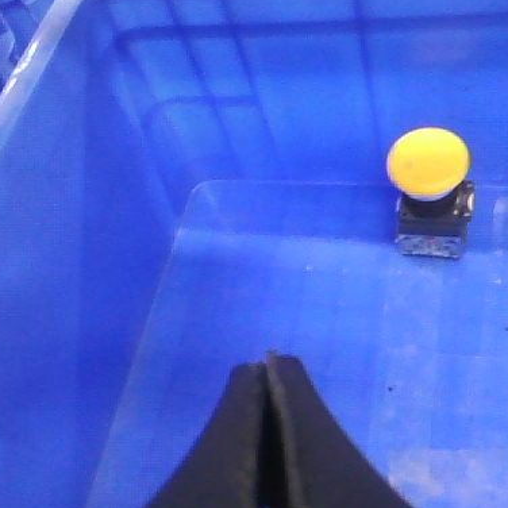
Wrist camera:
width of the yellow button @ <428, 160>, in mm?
36 mm

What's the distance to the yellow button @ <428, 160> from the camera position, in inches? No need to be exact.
12 in

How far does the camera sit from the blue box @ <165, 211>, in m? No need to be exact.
0.40 m

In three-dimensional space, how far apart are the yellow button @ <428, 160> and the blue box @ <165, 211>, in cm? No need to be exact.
17 cm

